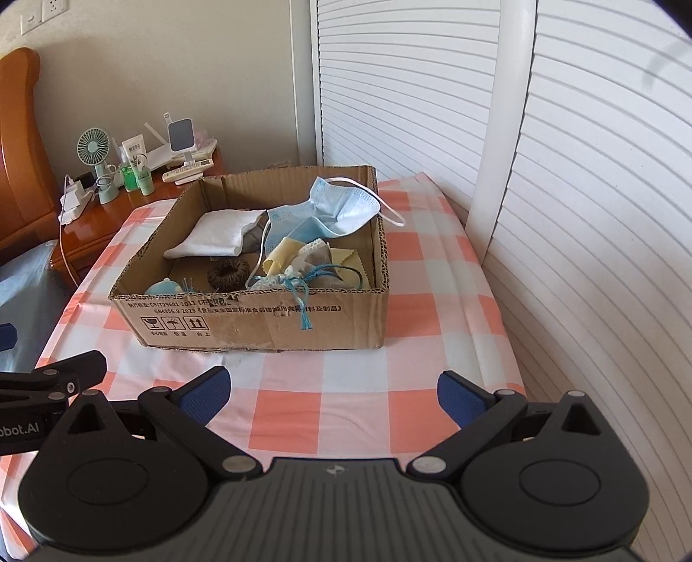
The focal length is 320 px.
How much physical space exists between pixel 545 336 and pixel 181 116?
1065 millimetres

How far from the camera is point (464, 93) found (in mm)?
377

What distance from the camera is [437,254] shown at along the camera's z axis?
0.382m

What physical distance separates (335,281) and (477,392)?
199 mm

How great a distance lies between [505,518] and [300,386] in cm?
24.5

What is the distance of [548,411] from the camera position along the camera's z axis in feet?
0.243

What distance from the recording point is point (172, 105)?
770 millimetres

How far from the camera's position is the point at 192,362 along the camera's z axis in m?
0.291

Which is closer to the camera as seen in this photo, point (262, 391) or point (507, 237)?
point (262, 391)

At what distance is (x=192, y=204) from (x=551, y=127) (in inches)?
17.95

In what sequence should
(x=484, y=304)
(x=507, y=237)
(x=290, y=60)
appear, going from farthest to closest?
(x=290, y=60), (x=507, y=237), (x=484, y=304)

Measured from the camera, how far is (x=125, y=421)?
0.072 m

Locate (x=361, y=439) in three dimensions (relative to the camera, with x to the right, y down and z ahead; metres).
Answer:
(0.022, 0.111, 0.235)

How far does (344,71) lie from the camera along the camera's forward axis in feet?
2.233

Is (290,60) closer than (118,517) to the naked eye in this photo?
No

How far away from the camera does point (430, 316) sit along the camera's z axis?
0.316 m

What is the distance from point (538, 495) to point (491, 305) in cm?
31.5

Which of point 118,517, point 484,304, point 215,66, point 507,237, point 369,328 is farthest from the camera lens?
point 215,66

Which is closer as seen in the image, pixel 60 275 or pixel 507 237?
pixel 507 237

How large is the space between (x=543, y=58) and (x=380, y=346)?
0.345 metres

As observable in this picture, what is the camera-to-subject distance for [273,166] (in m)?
1.063

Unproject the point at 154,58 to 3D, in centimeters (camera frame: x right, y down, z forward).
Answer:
(-52.5, -69.7, 64.0)

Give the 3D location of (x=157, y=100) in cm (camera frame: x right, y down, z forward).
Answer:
(-53.3, -59.3, 73.6)
